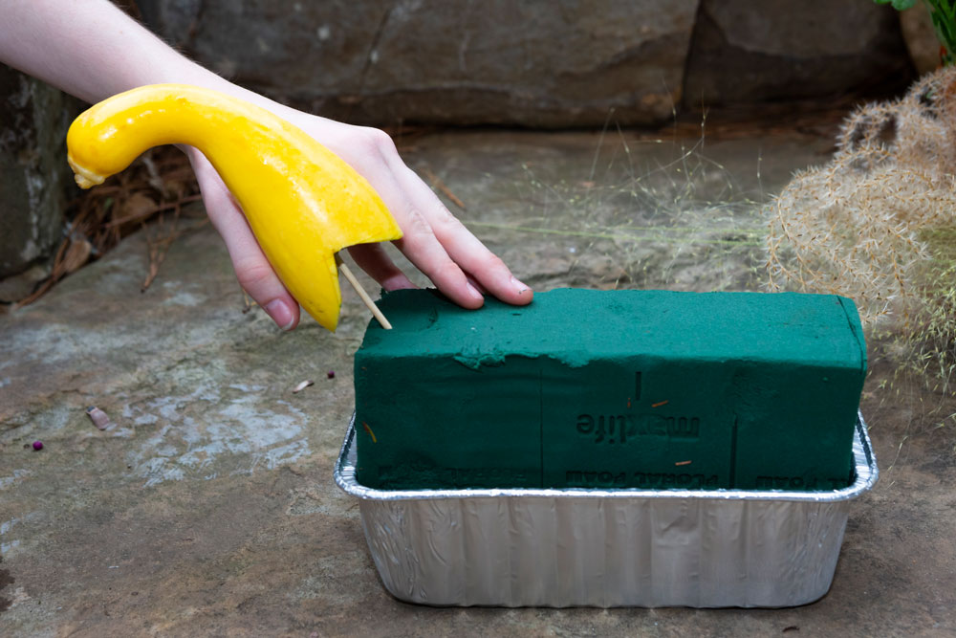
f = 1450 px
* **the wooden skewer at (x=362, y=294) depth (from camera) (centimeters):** 64.5
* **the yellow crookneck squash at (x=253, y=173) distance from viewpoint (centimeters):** 63.3
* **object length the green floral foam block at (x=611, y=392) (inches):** 8.5
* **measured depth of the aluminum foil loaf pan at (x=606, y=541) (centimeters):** 63.5
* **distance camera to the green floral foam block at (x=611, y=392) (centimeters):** 61.7
